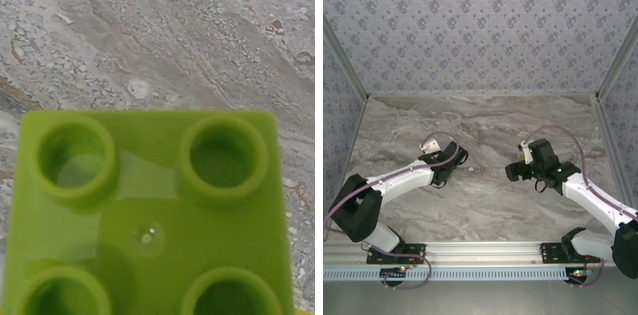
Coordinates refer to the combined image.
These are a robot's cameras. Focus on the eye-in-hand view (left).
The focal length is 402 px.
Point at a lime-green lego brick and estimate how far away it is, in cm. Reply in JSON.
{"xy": [151, 258], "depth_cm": 4.7}
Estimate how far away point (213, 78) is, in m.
0.20
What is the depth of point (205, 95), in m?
0.20
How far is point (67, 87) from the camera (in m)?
0.20
